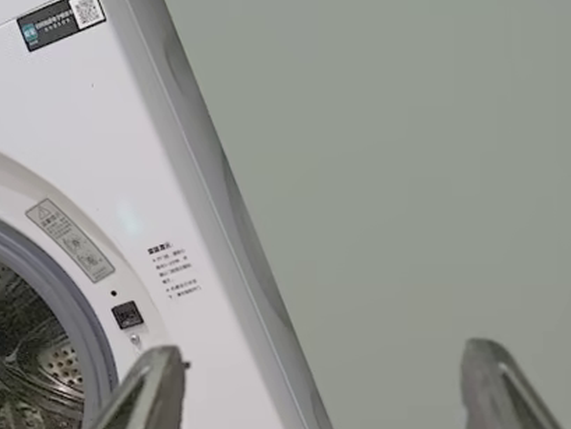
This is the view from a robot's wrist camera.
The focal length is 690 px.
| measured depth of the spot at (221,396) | 58.2 centimetres |
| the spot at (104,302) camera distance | 59.1 centimetres |
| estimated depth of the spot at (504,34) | 48.7 centimetres |
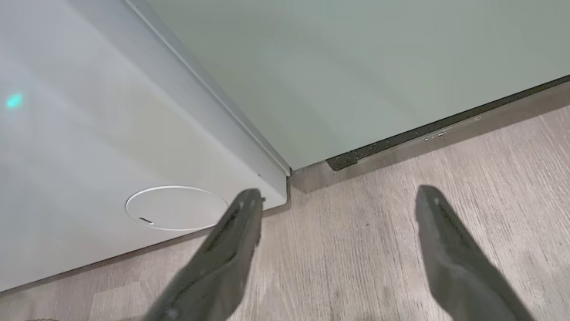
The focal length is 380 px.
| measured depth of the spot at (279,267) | 45.9 centimetres |
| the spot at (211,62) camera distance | 27.9 centimetres |
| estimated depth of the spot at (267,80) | 29.7 centimetres |
